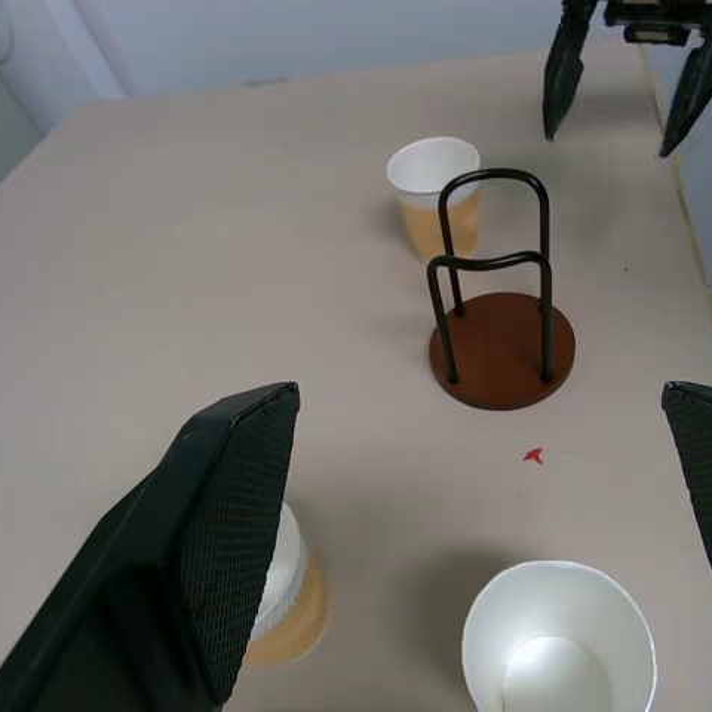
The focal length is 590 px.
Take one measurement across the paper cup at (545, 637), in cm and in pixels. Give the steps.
Physical size ≈ 7.3 cm
Opposite edges: (463, 637), (650, 637)
Apparent size = 650 − 463 = 187 px
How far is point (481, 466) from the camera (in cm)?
36.8
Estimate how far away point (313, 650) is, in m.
0.314
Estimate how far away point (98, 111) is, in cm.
83.0
